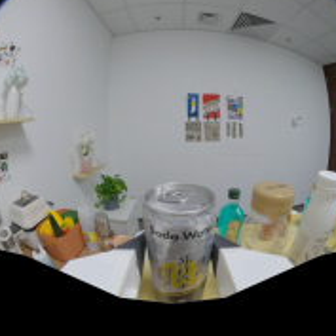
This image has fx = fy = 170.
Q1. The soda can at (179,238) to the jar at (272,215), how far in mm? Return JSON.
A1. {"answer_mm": 76}

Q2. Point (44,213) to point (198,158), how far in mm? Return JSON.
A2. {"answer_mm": 1681}

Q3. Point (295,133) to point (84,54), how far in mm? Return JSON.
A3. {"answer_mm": 2719}

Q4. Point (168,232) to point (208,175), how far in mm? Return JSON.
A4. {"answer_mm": 1959}

